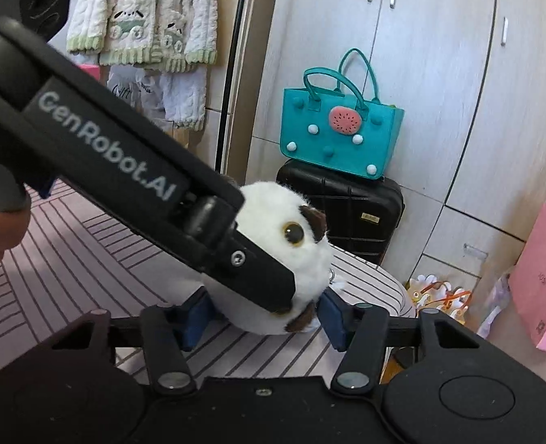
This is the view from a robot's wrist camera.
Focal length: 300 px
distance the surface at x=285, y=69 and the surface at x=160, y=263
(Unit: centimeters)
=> 87.2 centimeters.
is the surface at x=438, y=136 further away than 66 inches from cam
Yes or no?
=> No.
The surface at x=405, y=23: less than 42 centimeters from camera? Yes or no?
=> No.
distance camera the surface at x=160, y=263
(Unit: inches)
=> 7.1 inches.
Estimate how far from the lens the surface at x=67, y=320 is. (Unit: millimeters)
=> 125 millimeters.
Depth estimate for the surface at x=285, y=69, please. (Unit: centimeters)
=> 87.9 centimeters.
